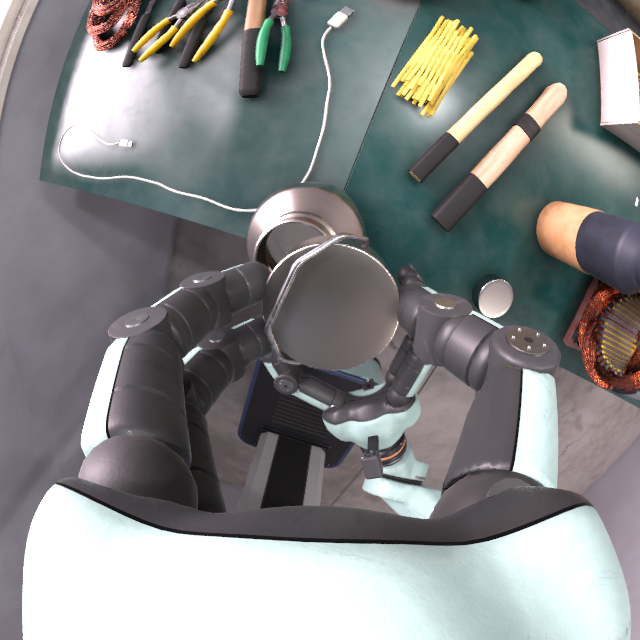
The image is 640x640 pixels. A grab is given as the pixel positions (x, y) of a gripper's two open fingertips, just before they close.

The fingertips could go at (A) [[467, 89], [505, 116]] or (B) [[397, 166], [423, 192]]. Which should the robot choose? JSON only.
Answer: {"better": "A", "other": "off_balance"}

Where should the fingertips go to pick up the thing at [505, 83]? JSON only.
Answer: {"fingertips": [[470, 94], [494, 120]]}

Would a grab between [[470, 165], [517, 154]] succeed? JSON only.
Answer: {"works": false, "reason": "too_narrow"}

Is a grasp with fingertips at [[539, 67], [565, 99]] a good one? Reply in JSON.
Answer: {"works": false, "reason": "slips"}

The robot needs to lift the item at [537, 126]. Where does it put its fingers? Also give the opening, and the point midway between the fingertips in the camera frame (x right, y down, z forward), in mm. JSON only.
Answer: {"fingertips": [[494, 131], [519, 161]], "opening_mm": 47, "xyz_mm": [218, -202, 263]}

